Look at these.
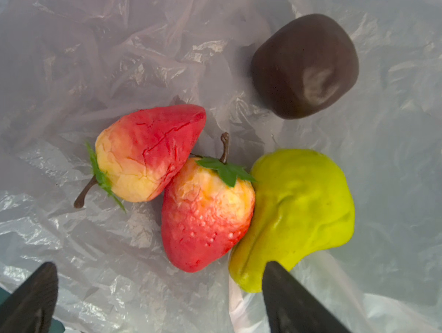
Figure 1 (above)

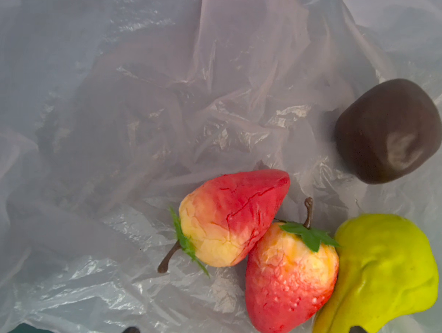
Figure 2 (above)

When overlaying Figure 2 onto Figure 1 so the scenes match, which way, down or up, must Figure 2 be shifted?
Up.
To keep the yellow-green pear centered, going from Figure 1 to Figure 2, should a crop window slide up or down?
Down.
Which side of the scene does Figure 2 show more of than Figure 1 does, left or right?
Left.
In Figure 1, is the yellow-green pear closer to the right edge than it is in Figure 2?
No.
